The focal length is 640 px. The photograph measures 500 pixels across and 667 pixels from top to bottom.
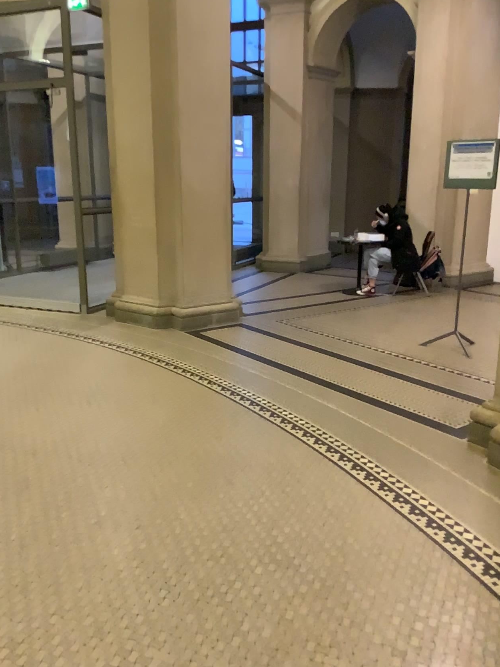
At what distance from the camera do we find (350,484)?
321 cm

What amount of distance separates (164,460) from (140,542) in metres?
0.80

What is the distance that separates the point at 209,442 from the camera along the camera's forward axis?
371 cm

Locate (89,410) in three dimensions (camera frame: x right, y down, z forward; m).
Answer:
(-1.06, 0.50, 4.18)

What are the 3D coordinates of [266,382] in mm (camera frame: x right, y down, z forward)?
(122, 371, 4751)

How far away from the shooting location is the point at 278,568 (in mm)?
2523

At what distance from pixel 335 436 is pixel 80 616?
1958mm

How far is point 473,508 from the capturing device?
298 cm

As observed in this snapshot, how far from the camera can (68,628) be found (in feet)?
7.11

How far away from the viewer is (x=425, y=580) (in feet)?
8.03

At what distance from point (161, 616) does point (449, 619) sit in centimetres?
101

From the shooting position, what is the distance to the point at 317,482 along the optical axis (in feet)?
10.6

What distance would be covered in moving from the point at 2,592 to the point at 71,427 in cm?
159

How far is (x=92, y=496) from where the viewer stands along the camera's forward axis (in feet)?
10.0

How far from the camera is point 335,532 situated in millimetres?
2777

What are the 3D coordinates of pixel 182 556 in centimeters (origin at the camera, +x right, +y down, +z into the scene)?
(-27, 91, 259)

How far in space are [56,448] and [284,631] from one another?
6.21ft
